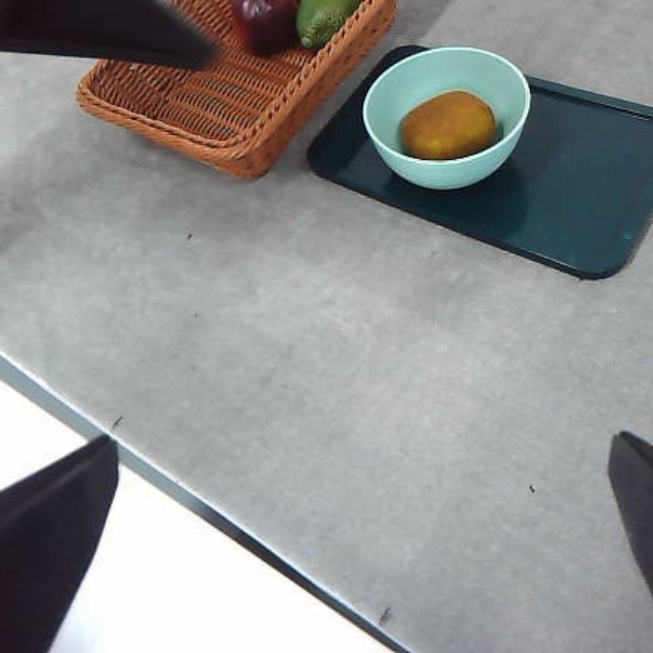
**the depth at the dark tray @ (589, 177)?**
50.0 cm

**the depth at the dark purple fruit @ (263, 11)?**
58.5 cm

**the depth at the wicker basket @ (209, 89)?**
61.5 cm

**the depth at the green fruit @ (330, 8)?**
57.7 cm

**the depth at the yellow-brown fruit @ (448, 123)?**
48.7 cm

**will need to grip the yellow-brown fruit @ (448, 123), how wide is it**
6.9 cm

